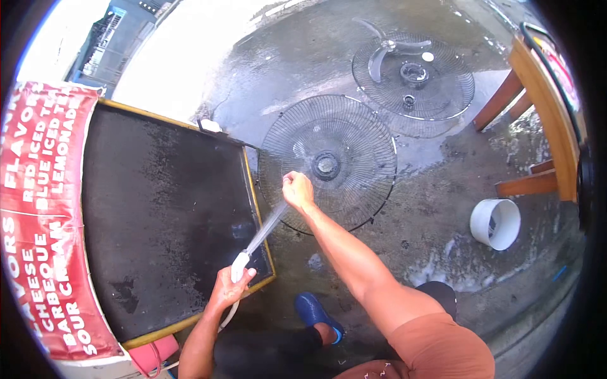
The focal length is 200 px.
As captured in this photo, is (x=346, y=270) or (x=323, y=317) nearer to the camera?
(x=346, y=270)

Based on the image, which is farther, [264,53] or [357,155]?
[264,53]

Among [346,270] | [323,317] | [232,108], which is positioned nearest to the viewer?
[346,270]

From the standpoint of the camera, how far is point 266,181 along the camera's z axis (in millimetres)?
788

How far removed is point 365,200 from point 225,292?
513 millimetres

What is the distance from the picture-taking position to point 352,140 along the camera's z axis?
674 mm

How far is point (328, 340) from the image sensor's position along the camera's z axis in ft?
1.789

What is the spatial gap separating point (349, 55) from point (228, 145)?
68.7 centimetres

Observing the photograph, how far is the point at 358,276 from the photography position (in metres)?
0.317

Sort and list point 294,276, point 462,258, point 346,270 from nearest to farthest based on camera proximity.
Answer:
point 346,270, point 462,258, point 294,276

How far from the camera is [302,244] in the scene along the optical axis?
2.404ft

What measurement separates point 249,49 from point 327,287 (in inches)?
59.75

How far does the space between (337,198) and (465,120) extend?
2.071ft

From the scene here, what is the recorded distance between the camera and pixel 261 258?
0.693 meters

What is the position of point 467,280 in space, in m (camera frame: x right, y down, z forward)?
(0.632, 0.342, 0.432)

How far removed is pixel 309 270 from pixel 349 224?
0.239m

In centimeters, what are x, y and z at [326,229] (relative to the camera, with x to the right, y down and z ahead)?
(6.5, 8.8, 39.4)

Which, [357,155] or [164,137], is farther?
[357,155]

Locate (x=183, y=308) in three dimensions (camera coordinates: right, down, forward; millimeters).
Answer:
(-276, 300, 351)

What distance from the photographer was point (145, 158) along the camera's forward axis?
1.304 feet

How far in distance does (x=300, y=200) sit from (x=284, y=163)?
33.0 cm

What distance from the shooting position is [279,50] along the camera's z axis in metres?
0.960

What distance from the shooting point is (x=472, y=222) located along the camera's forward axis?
424 millimetres
